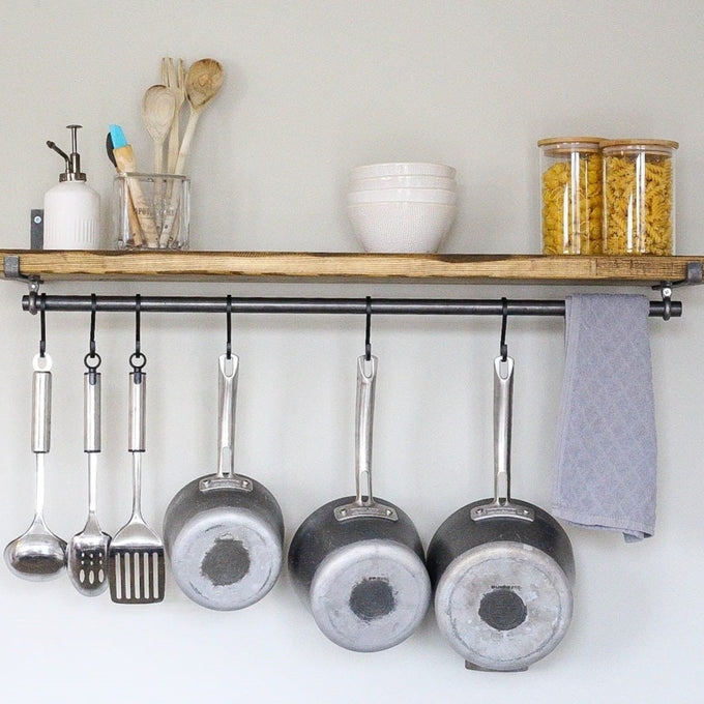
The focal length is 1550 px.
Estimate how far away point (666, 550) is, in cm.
221.6
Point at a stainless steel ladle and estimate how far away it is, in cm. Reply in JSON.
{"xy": [37, 538], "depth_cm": 210.0}
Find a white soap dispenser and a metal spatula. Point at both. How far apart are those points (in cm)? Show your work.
White soap dispenser: pixel (71, 206), depth ≈ 205.4 cm
Metal spatula: pixel (137, 535), depth ≈ 210.5 cm
Difference across the image ≈ 44.9 cm
Depth difference = 210.5 − 205.4 = 5.1 cm
Total distance = √(difference across the image² + depth difference²) = √(44.9² + 5.1²) = 45.2 cm
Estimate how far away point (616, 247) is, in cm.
202.5
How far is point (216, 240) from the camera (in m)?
2.180
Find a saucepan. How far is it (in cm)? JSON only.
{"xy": [502, 566], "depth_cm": 205.1}
